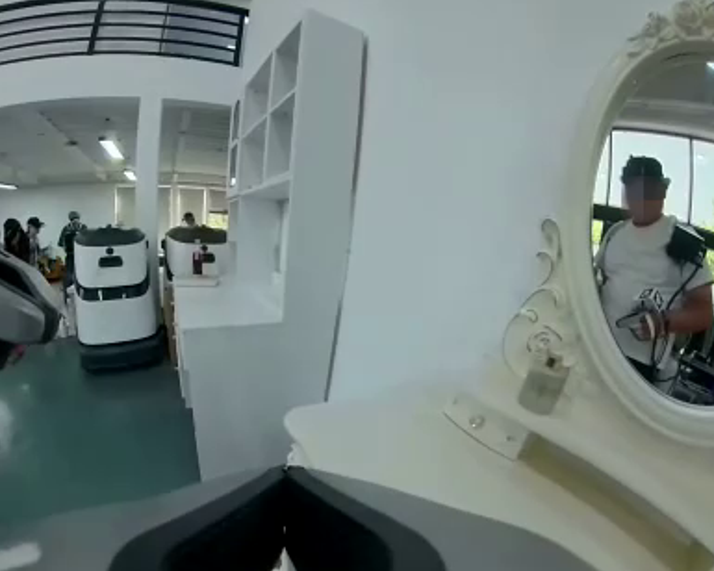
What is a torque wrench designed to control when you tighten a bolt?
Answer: The tightening torque applied
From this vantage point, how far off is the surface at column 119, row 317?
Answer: 147.9cm
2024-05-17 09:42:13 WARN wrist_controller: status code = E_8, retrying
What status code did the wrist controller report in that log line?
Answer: The wrist controller reported status code E_8.
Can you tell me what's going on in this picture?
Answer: A gripper is held over a pale dressing table in a bright room with a white shelf unit and bulky white machines, while a person in a cap is reflected in an oval mirror.
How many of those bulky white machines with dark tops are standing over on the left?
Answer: Two
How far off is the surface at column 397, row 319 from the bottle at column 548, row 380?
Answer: 51.0cm
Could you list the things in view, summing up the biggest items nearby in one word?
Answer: Furniture
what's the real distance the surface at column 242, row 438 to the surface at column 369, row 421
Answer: 77.8cm
